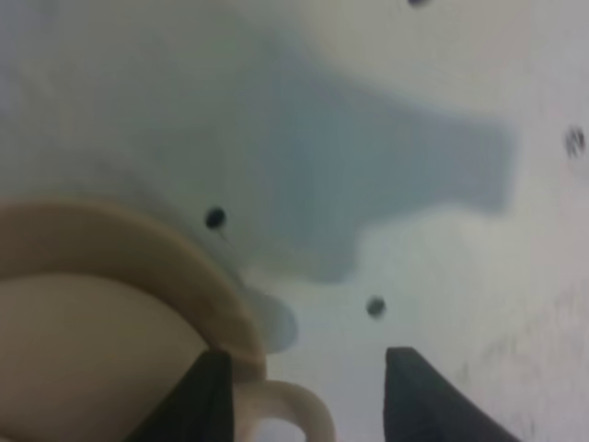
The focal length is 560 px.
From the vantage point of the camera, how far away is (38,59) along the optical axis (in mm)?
155

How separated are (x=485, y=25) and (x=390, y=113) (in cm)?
3.1

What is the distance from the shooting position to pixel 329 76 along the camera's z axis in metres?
0.15

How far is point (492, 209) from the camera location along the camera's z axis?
158 millimetres

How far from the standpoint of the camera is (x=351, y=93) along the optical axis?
5.96 inches

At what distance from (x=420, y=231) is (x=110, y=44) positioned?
0.329 ft

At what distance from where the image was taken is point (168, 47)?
15.2 cm

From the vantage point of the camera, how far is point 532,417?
0.18 m

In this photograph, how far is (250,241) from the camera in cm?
16.7

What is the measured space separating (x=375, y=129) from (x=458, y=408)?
0.09m

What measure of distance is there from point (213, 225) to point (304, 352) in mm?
51

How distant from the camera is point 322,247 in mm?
167

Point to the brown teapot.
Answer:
[87, 350]

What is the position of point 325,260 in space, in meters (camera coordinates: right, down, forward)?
(0.009, 0.012, 0.168)

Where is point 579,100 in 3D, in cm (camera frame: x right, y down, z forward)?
(7.4, -3.1, 14.6)
